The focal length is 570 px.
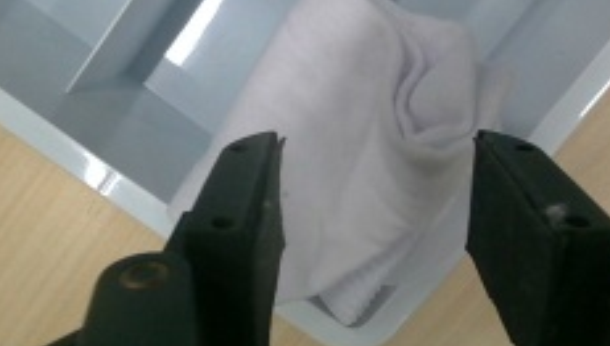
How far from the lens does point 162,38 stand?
23.0cm

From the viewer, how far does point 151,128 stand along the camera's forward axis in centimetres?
20.5

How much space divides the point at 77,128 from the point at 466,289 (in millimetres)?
179

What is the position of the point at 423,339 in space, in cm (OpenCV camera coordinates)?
(5.5, 7.6, 26.7)

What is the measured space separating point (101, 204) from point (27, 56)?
3.30 inches

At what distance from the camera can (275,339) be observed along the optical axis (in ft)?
0.879

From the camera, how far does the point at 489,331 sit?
0.265 meters

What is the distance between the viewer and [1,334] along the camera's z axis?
0.269 metres

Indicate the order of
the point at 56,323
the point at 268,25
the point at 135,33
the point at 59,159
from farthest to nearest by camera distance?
the point at 56,323, the point at 268,25, the point at 135,33, the point at 59,159

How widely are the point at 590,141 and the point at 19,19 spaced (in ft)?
0.761

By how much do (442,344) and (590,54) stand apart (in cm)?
15.9

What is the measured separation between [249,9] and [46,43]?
0.076 meters

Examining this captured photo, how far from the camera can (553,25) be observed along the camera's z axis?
19.1 cm

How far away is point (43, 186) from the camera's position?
250 millimetres

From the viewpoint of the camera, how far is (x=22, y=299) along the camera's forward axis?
0.868 ft

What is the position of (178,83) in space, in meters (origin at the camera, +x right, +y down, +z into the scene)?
(-0.052, -0.037, 0.235)

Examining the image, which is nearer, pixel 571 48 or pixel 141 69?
pixel 571 48

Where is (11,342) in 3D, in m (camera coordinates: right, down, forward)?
(-0.135, 0.078, 0.270)

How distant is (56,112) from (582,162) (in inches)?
8.17

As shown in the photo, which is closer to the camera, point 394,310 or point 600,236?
point 600,236

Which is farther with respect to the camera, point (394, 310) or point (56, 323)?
point (56, 323)

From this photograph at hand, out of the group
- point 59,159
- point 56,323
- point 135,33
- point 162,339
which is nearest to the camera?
point 162,339

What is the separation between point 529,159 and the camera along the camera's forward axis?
8.8cm
